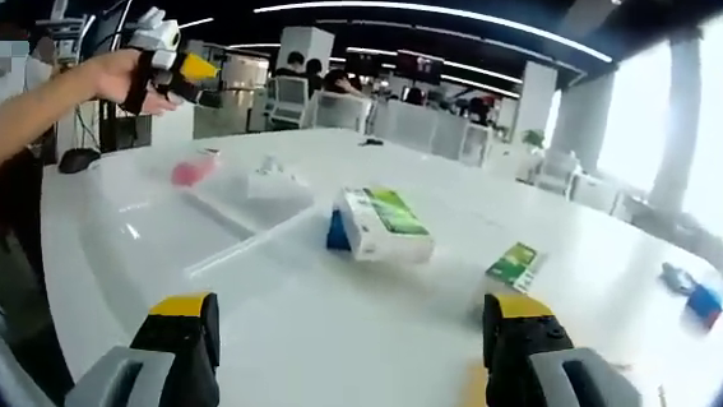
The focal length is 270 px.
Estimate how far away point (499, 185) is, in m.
0.795
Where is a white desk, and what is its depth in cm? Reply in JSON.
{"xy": [334, 364], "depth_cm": 16.2}
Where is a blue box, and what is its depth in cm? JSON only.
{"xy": [335, 231], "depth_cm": 30.5}
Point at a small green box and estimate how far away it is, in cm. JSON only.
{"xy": [514, 264], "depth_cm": 23.2}
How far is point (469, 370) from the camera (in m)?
0.162
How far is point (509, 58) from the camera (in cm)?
456.7
